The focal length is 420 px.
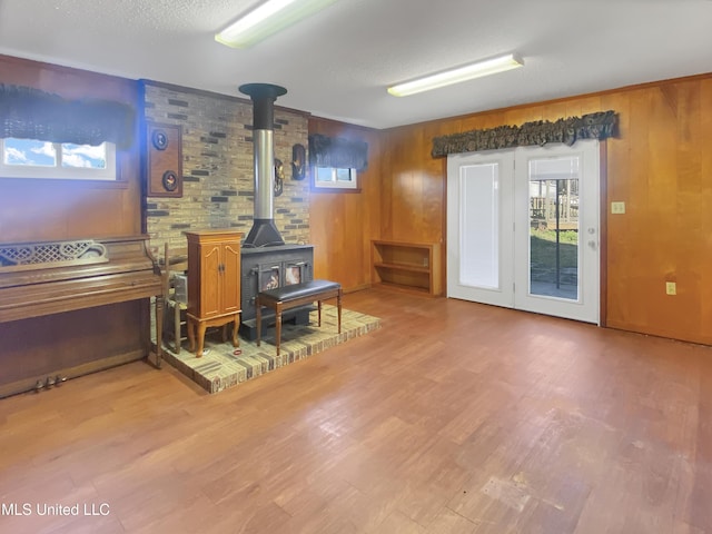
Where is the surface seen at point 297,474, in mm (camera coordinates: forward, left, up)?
(2035, 283, -1005)

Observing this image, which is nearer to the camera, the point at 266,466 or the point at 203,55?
the point at 266,466

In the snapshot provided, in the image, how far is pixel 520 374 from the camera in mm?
3191

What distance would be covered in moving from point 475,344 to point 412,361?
2.52 ft

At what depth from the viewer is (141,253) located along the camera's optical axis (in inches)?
135

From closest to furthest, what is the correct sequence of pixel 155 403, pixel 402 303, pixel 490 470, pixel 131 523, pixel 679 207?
1. pixel 131 523
2. pixel 490 470
3. pixel 155 403
4. pixel 679 207
5. pixel 402 303

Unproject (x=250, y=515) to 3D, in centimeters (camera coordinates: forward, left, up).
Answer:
(176, 44, -104)

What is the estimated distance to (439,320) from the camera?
15.4 ft

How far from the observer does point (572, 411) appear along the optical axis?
8.62 ft

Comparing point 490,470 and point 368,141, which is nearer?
point 490,470

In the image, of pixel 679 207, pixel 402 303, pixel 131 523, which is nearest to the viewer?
pixel 131 523

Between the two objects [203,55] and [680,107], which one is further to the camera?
[680,107]

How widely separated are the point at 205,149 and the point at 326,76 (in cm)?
143

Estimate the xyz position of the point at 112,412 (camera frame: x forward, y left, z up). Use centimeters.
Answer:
(265, 153, -92)

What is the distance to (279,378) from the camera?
3152mm

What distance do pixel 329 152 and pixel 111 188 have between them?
2.70m

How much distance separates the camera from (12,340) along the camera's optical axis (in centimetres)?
299

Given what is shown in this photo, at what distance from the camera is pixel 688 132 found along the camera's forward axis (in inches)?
150

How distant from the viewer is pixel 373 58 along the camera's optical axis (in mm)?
3266

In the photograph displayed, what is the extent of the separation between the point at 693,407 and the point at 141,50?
443 cm

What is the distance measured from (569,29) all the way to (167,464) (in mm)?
3524

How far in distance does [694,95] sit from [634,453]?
11.0ft

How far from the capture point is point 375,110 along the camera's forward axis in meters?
5.06
